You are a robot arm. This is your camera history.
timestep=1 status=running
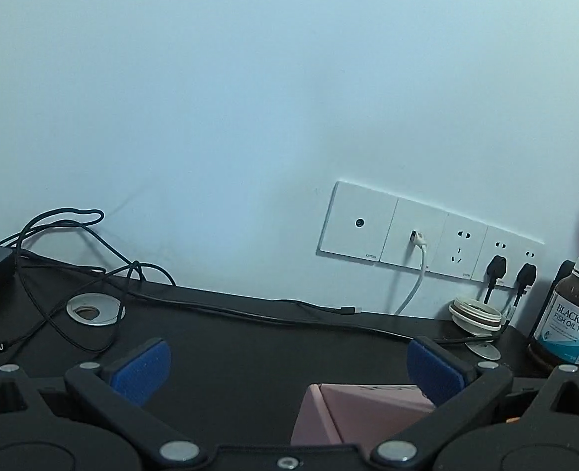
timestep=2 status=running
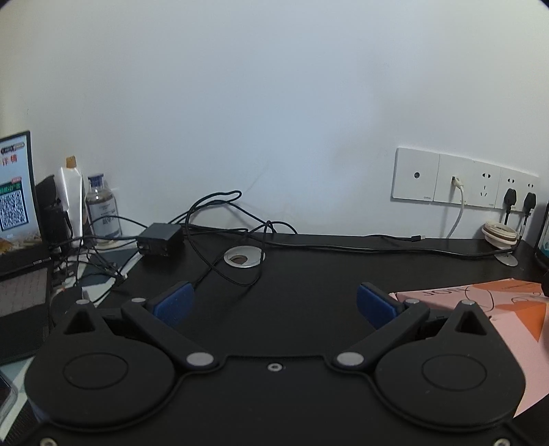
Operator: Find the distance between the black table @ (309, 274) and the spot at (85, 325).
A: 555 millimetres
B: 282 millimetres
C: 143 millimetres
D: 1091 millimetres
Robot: B
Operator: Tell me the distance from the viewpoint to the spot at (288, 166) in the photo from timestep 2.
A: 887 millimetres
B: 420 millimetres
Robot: B
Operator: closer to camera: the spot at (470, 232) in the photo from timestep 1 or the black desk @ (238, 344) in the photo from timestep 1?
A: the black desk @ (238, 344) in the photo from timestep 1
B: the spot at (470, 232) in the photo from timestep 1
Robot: A
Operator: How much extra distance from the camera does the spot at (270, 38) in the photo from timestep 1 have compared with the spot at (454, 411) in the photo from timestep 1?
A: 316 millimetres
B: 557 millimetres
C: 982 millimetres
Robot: A
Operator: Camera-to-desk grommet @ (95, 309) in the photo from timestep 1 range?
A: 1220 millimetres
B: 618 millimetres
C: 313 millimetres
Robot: C
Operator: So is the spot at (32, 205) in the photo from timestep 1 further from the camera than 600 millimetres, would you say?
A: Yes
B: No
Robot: B
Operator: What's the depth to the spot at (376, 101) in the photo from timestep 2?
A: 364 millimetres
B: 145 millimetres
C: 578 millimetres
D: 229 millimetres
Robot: A
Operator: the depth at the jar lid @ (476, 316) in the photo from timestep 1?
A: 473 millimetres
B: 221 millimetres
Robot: A
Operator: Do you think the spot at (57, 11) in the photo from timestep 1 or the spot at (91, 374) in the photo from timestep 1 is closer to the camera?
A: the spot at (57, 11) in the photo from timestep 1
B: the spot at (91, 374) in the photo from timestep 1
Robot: B
